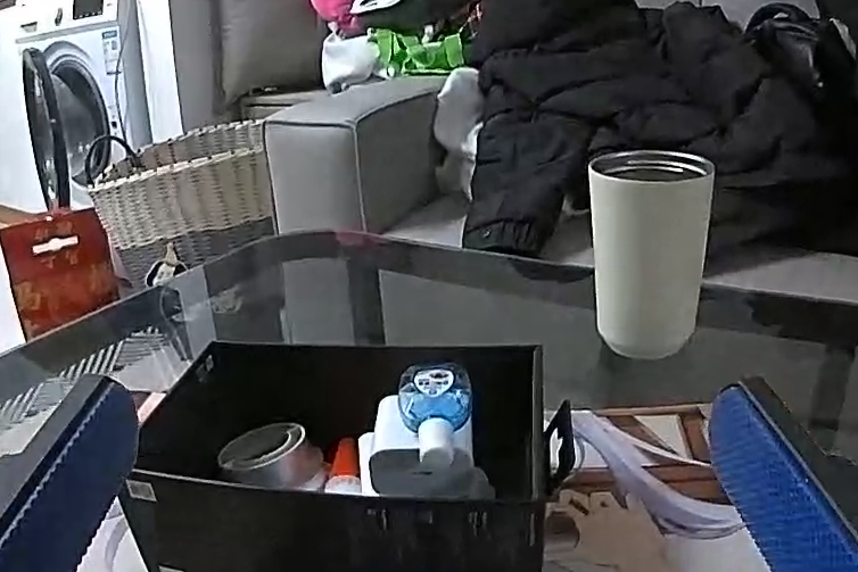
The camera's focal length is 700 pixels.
**For someone looking through this camera's viewfinder, is the white tumbler on their right or left?**
right

**Suppose the camera were aimed squarely at the white block at column 398, row 444. Which way, left or right, should it pan to center the white tumbler?**
right

**Does the right half of the photo contain less or more of the metal tin at column 270, row 455 than the left half?**
less

